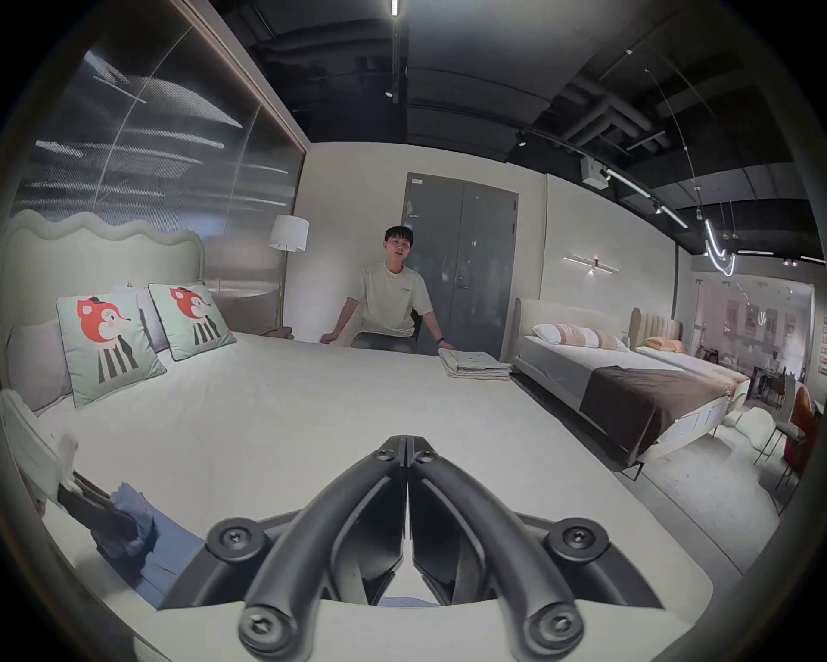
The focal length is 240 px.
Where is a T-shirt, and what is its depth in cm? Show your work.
Pixel: (389, 295)
Edges: (351, 293), (432, 306)
Span in the image = sqrt((432 - 351)^2 + (306 - 293)^2) = 82 px
Physical span: about 52.0 cm
Distance from the camera = focal length * physical span / span in the image = 240 * 52.0 / 82 = 152.2 cm
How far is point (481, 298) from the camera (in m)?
2.889
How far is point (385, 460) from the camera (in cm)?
8.5
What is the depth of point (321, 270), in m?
2.679
